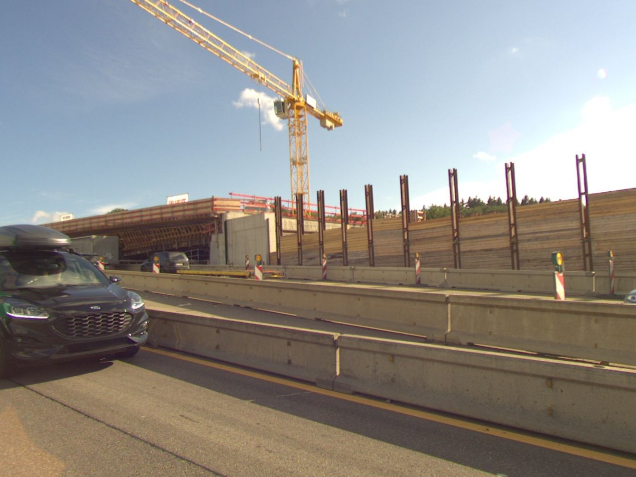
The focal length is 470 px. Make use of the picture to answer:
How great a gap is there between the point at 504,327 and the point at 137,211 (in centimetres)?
4485

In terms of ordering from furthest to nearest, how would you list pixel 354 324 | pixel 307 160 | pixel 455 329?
pixel 307 160 → pixel 354 324 → pixel 455 329

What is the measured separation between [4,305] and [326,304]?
617 centimetres

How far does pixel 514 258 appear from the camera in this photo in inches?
931

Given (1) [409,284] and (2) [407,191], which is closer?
(1) [409,284]

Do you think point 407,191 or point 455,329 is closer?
point 455,329

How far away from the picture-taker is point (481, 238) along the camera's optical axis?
24894 mm

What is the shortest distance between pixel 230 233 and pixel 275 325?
2958 cm

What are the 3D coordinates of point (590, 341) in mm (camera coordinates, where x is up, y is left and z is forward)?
(-1327, -3630, 6291)

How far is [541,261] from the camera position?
2287 cm

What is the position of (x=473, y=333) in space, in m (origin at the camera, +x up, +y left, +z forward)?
(-1.49, -2.51, 7.60)

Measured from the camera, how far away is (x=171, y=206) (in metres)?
43.0

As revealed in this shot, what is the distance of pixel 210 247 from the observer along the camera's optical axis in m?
40.5

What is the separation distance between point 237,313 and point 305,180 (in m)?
60.7

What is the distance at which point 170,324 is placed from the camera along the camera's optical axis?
301 inches

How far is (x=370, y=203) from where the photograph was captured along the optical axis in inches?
1164

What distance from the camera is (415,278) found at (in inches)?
856

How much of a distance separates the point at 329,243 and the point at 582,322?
2516 centimetres

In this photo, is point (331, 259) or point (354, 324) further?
point (331, 259)

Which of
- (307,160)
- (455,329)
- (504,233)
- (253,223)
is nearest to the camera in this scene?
(455,329)

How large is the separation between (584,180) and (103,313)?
71.6 ft

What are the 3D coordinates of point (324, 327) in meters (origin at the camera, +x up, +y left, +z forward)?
(-1.82, -0.13, 9.91)

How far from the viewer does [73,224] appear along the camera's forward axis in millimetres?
56007
